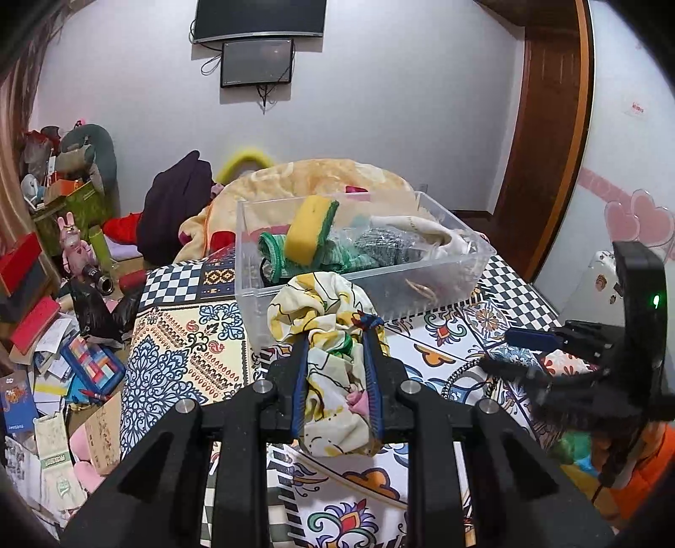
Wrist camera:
| the floral cloth scrunchie at (x=325, y=304) depth estimate (centimeters) | 12 |
| viewer distance to the spot at (x=343, y=123) (centimeters) | 143 |
| the spot at (x=211, y=77) depth (from camera) (centimeters) | 102 |
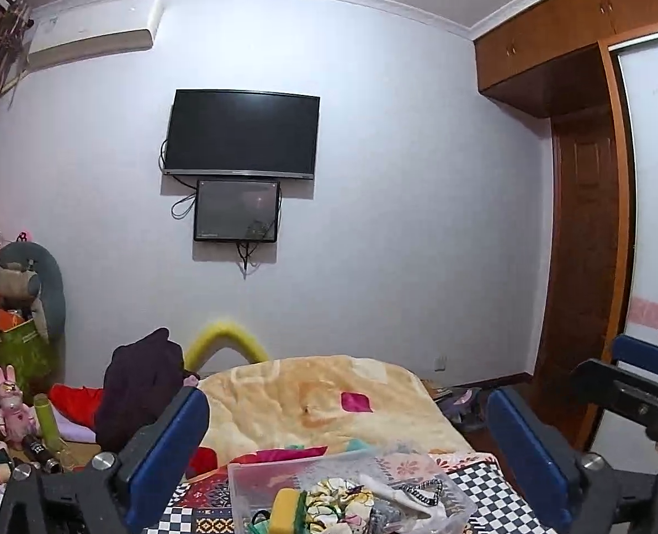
| the dark garment at (x=144, y=384) depth estimate (centimeters) | 81 |
| viewer distance to the floral scrunchie at (x=340, y=506) (centimeters) | 29 |
| the yellow blanket at (x=310, y=395) depth (from camera) (centimeters) | 88 |
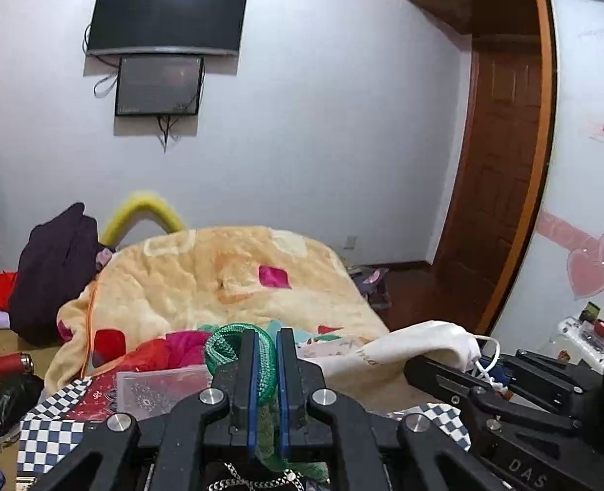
| the yellow blanket at (x=220, y=284) depth estimate (centimeters) | 72 |
| viewer distance to the spot at (x=226, y=252) (centimeters) | 79 |
| the wooden door at (x=494, y=181) depth (from camera) (centimeters) | 177 |
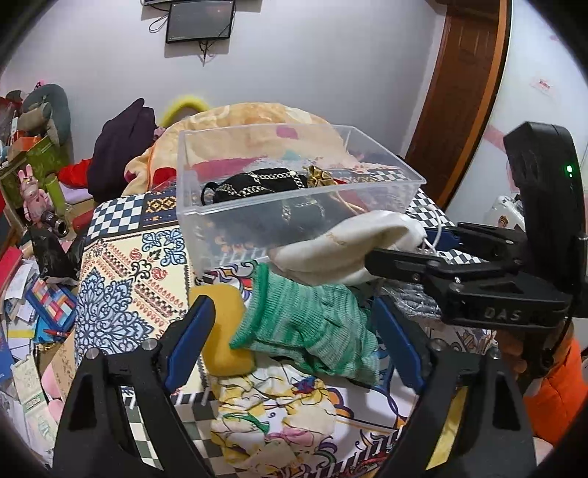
| the green knitted glove at (x=305, y=331) depth estimate (centimeters) | 12 |
| viewer distance to the floral cloth at (x=276, y=416) (centimeters) | 11 |
| the box at (x=294, y=206) depth (from camera) (centimeters) | 17 |
